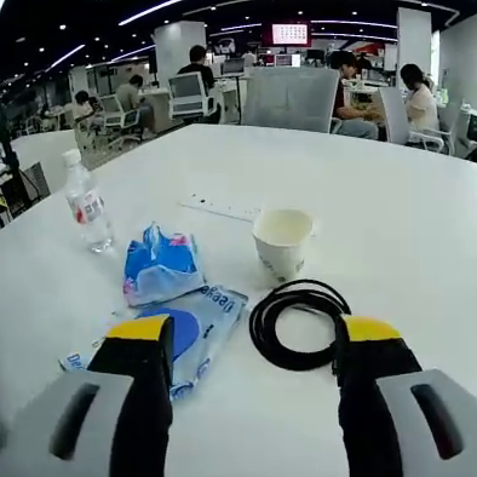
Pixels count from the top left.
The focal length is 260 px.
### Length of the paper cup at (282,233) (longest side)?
About 9.0 cm.

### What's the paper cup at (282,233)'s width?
About 5.8 cm.

